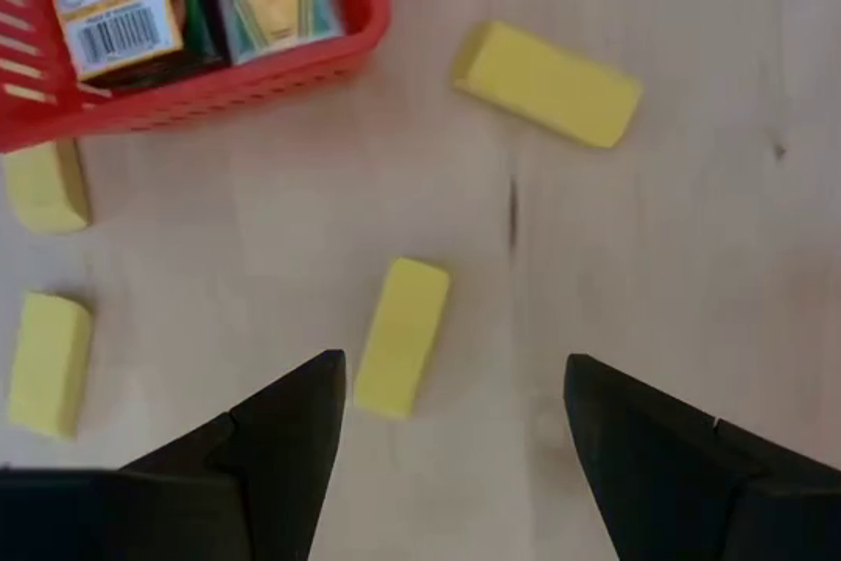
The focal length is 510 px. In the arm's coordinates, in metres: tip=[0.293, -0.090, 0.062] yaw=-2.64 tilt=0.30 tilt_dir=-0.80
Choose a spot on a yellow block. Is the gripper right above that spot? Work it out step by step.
Yellow block: at (402, 337)
Where the gripper would land: (451, 327)
Error right in the picture ≈ -0.018 m
Error up in the picture ≈ -0.003 m
Picture right, in the arm's axes = (cos(yaw), sin(yaw)) = (cos(-2.64), sin(-2.64)) = (-0.877, -0.481)
Picture up, in the arm's axes = (-sin(yaw), cos(yaw)) = (0.481, -0.877)
Move = error right * picture right + error up * picture up = -0.018 * (-0.877, -0.481) + (-0.003) * (0.481, -0.877) = (0.014, 0.011) m
Goal = tip + move = (0.293, -0.090) + (0.014, 0.011) = (0.307, -0.079) m
Length of the move = sqrt(0.014^2 + 0.011^2) = 0.018 m
Lined up (within 0.02 m)? 0.018 < 0.02, so yes
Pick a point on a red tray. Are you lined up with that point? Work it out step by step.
Red tray: at (168, 70)
Where the gripper would land: (451, 327)
Error right in the picture ≈ -0.094 m
Error up in the picture ≈ 0.088 m
Picture right, in the arm's axes = (cos(yaw), sin(yaw)) = (cos(-2.64), sin(-2.64)) = (-0.877, -0.481)
Picture up, in the arm's axes = (-sin(yaw), cos(yaw)) = (0.481, -0.877)
Move = error right * picture right + error up * picture up = -0.094 * (-0.877, -0.481) + 0.088 * (0.481, -0.877) = (0.125, -0.032) m
Goal = tip + move = (0.293, -0.090) + (0.125, -0.032) = (0.418, -0.122) m
Length of the move = sqrt(0.125^2 + (-0.032)^2) = 0.129 m
Lined up (within 0.02 m)? 0.129 >= 0.02, so no
